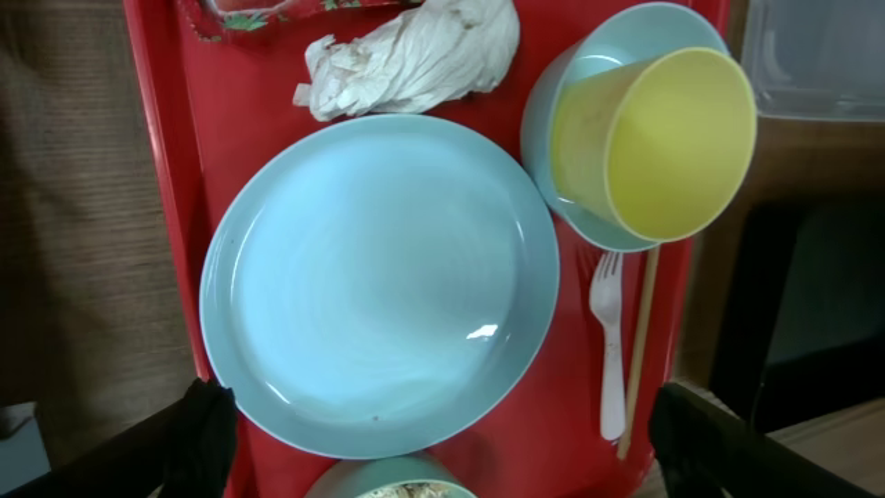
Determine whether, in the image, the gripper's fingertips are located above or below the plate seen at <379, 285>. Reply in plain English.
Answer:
The gripper's fingertips appear below the plate seen at <379, 285> in the image.
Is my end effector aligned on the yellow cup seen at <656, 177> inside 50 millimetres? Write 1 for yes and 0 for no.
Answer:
0
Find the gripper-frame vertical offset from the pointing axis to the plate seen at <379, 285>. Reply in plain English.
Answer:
The TCP, moving up or down in the gripper's own frame to center on the plate seen at <379, 285>, needs to go 50 millimetres down.
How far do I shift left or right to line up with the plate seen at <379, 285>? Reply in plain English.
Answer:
The horizontal offset in the image from the tool tip to the plate seen at <379, 285> is 33 millimetres left.
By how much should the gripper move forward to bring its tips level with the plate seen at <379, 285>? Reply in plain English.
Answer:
To be level with the plate seen at <379, 285>, the gripper must still advance 135 millimetres.
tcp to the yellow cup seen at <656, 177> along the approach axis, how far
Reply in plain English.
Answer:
To be level with the yellow cup seen at <656, 177>, the gripper must still advance 131 millimetres.
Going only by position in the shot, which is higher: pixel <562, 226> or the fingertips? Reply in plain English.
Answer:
Pixel <562, 226> is higher in the shot.
